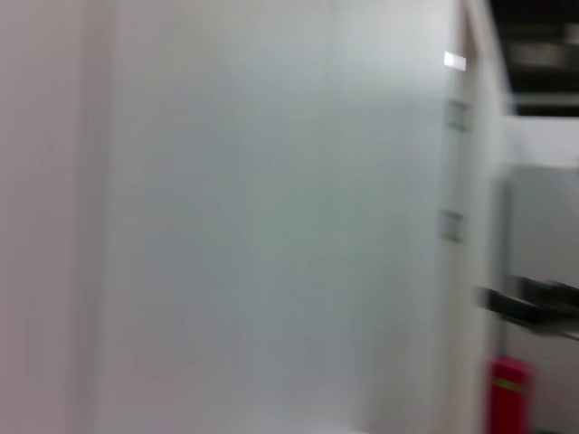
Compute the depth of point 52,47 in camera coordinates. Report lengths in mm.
324mm
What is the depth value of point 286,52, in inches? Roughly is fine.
21in
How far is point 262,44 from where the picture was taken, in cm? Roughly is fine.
50cm
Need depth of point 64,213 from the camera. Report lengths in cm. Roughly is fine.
34cm
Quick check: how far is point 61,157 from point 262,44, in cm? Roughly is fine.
23cm
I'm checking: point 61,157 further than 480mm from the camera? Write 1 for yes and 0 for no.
0
